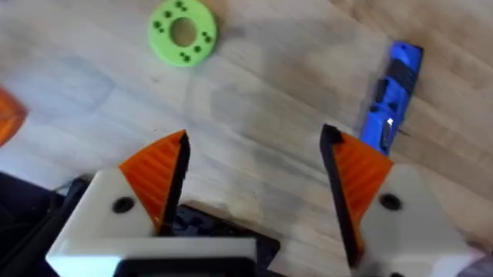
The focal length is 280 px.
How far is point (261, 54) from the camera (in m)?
0.419
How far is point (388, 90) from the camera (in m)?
0.414
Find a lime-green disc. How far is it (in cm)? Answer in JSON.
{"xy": [182, 31], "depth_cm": 39.5}
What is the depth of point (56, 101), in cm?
41.4
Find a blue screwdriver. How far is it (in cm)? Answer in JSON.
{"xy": [390, 95], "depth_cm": 41.3}
